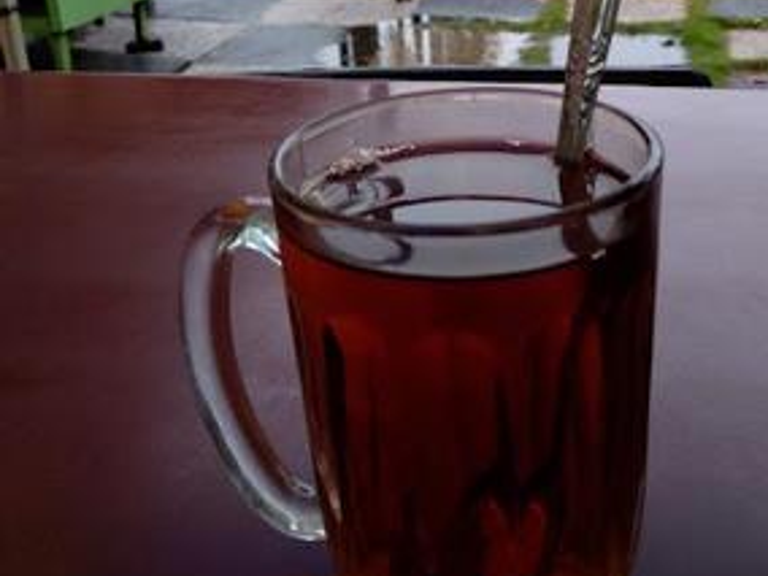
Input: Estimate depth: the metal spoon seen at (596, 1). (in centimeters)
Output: ~39.7 centimetres
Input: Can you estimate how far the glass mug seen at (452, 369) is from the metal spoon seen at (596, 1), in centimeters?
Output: ~8.6 centimetres
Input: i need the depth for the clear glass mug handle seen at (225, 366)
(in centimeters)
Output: ~40.5 centimetres
